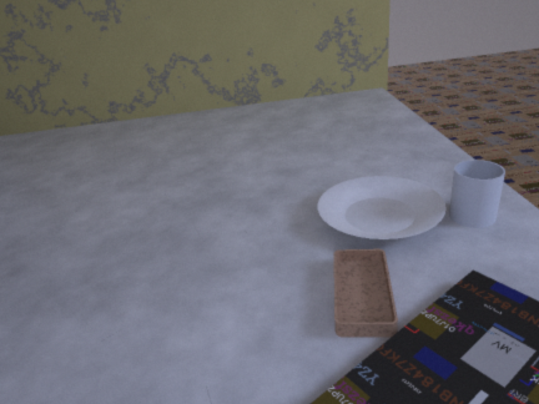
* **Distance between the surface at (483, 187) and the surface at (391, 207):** 10.6 cm
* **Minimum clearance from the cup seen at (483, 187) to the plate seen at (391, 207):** 0.7 cm
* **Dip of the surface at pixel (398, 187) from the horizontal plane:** 26°
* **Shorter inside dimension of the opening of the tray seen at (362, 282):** 4.6 cm
